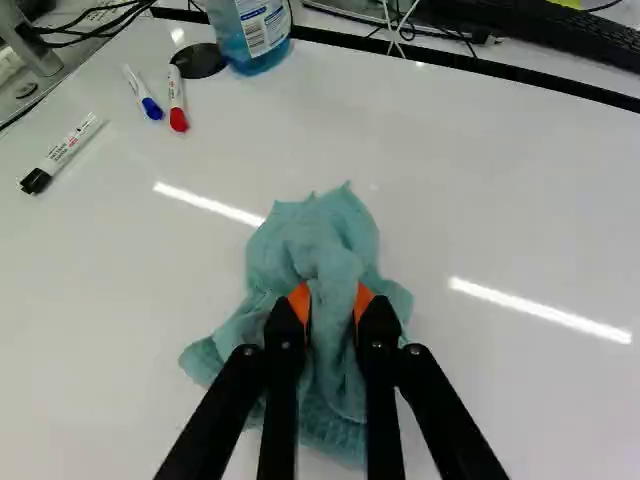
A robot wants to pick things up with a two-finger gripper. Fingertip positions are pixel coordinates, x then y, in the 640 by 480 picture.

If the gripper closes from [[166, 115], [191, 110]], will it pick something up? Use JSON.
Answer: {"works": true}

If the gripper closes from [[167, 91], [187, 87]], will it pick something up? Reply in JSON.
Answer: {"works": true}

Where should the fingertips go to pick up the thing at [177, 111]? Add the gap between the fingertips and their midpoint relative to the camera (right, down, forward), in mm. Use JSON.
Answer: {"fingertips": [[165, 101], [191, 95]], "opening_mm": 34, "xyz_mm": [-200, -200, 312]}

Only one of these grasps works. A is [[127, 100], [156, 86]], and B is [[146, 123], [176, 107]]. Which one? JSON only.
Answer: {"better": "A", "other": "slips"}

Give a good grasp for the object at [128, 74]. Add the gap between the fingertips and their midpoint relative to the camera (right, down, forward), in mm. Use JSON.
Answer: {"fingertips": [[128, 98], [155, 87]], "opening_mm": 38, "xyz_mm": [-256, -214, 320]}

